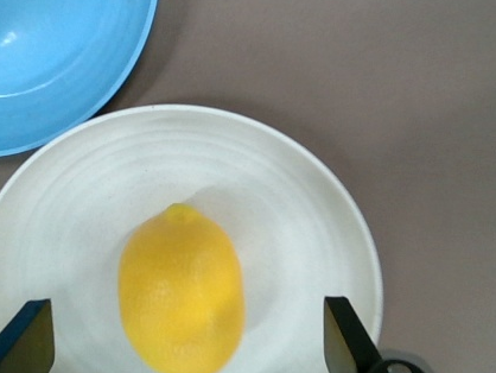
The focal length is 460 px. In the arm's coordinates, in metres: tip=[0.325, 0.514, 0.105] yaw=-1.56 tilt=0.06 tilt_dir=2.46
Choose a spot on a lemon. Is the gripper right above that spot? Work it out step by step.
Lemon: at (180, 276)
Where the gripper would land: (199, 248)
Gap right in the image ≈ -0.008 m
Gap up in the image ≈ -0.010 m
Image right, in the arm's axes = (cos(yaw), sin(yaw)) = (cos(-1.56), sin(-1.56)) = (0.011, -1.000)
Image up, in the arm's axes = (-sin(yaw), cos(yaw)) = (1.000, 0.011)
Move = gap right * image right + gap up * image up = -0.008 * (0.011, -1.000) + (-0.010) * (1.000, 0.011) = (-0.010, 0.008) m
Goal = tip + move = (0.325, 0.514) + (-0.010, 0.008) = (0.315, 0.522) m
Distance to move = sqrt((-0.010)^2 + 0.008^2) = 0.013 m
Lined up (within 0.02 m)? 0.013 < 0.02, so yes
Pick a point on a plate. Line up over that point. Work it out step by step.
Plate: at (62, 220)
Where the gripper would land: (199, 248)
Gap right in the image ≈ -0.077 m
Gap up in the image ≈ 0.002 m
Image right, in the arm's axes = (cos(yaw), sin(yaw)) = (cos(-1.56), sin(-1.56)) = (0.011, -1.000)
Image up, in the arm's axes = (-sin(yaw), cos(yaw)) = (1.000, 0.011)
Move = gap right * image right + gap up * image up = -0.077 * (0.011, -1.000) + 0.002 * (1.000, 0.011) = (0.001, 0.077) m
Goal = tip + move = (0.325, 0.514) + (0.001, 0.077) = (0.326, 0.591) m
Distance to move = sqrt(0.001^2 + 0.077^2) = 0.077 m
Lined up to begin with (within 0.02 m)? 0.077 >= 0.02, so no
